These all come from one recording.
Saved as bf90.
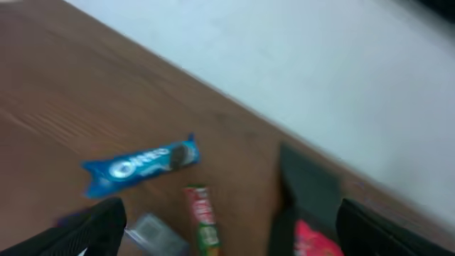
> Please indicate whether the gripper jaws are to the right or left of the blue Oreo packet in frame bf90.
right
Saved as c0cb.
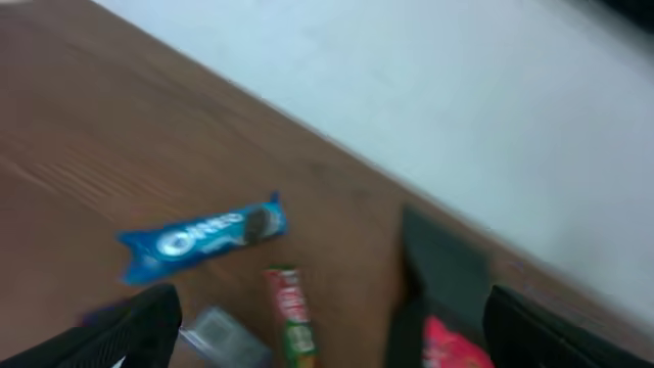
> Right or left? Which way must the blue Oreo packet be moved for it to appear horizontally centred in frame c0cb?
right
